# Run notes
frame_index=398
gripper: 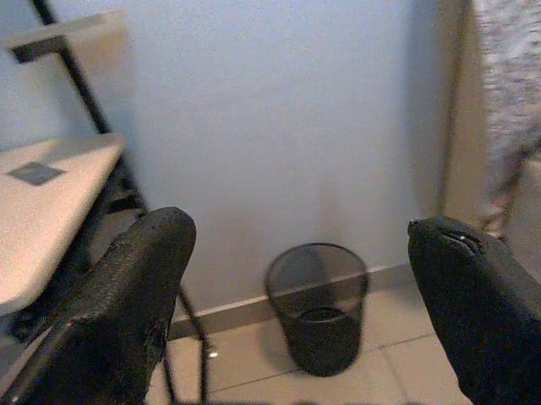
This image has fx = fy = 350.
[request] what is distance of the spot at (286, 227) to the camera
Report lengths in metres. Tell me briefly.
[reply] 0.846 m.
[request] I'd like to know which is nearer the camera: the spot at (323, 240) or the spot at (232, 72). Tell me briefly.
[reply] Looks like the spot at (232, 72).
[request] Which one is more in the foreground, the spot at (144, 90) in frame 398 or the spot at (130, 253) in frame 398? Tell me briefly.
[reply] It looks like the spot at (130, 253) in frame 398 is nearer.
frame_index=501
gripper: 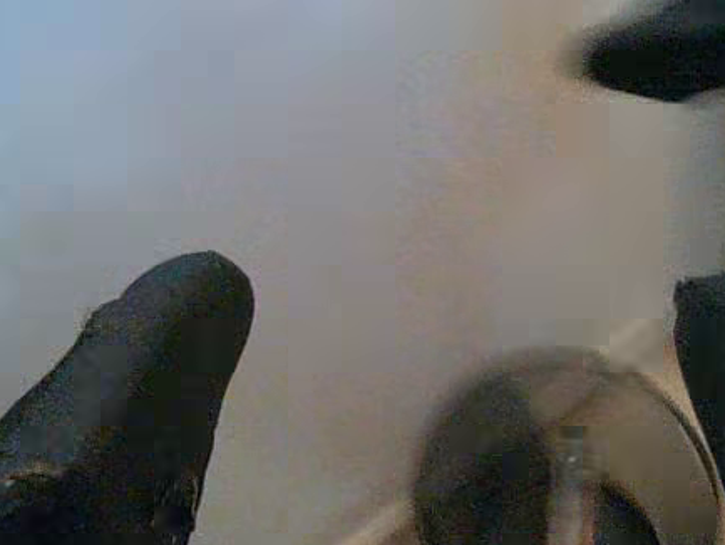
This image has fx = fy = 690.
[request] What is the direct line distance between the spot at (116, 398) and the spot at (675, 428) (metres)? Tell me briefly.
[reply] They're about 0.649 m apart.
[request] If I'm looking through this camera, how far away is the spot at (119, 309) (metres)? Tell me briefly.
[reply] Approximately 0.084 m.
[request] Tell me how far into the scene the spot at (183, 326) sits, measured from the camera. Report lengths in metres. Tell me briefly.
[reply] 0.082 m.
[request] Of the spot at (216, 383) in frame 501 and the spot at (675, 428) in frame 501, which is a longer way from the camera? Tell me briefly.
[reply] The spot at (675, 428) in frame 501 is more distant.
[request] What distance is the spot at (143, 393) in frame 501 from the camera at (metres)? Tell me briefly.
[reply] I'd say 0.071 m.
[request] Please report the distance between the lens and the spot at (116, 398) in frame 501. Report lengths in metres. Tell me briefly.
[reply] Depth: 0.068 m.
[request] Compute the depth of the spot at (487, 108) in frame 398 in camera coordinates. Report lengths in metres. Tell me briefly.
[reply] Depth: 0.567 m.
